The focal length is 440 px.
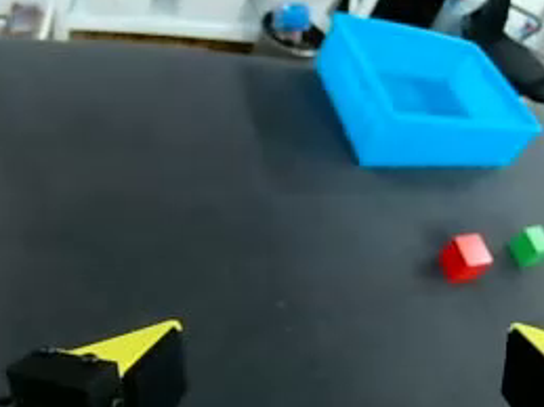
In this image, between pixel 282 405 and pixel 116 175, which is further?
pixel 116 175

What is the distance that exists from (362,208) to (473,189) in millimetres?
153

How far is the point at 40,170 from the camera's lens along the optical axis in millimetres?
310

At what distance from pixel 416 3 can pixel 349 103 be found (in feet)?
5.18

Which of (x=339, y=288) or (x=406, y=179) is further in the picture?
(x=406, y=179)

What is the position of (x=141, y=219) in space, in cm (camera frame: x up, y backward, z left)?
(-1.2, -31.6, 9.6)

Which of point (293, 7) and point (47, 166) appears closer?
point (47, 166)

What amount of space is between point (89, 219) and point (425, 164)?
0.33 m

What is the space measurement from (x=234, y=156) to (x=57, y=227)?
0.530ft

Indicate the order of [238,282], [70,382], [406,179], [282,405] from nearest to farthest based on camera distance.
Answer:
[70,382] < [282,405] < [238,282] < [406,179]

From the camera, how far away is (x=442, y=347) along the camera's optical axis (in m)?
0.32

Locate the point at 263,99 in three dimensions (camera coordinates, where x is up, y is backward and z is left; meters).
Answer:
(0.103, -0.436, 0.010)

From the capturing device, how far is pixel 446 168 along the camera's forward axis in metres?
0.46

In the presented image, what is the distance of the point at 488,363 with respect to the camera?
316 millimetres

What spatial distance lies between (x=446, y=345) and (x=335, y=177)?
0.580 ft

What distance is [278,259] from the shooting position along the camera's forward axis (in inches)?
12.98

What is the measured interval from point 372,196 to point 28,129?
0.31 m

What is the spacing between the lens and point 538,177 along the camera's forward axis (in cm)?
51.1

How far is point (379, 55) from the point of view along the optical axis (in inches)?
19.77

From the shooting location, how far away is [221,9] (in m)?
1.46

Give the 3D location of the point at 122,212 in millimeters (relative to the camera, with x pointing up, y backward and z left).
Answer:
(-8, -314, 110)

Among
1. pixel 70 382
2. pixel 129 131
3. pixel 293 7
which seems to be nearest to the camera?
pixel 70 382

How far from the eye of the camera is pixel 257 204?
35.5cm
